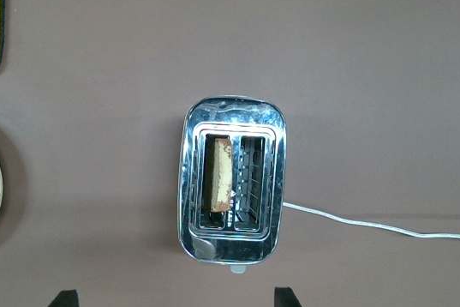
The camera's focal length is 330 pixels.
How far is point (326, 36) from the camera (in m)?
0.646
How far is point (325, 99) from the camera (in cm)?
65.4
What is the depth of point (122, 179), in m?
0.665
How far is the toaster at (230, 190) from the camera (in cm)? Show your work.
True span ≈ 24.9 cm
Edges: (225, 264), (237, 96)
Apparent span = √((237 − 225)² + (264 − 96)²) = 168 px
Depth = focal length × true span / apparent span = 330 × 24.9 / 168 = 48.9 cm
